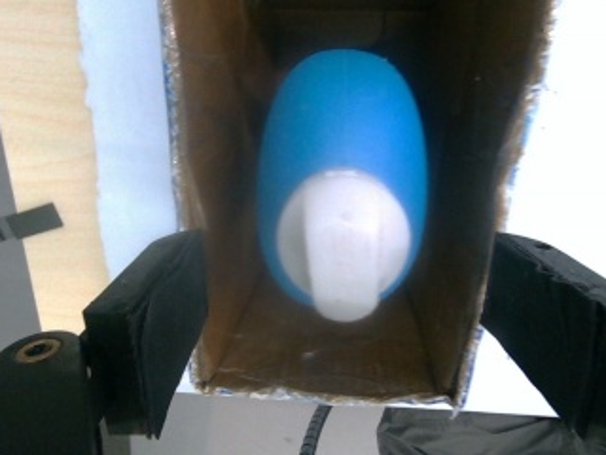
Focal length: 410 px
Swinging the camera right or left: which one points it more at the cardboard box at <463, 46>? Right.
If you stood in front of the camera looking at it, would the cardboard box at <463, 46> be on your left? Yes.
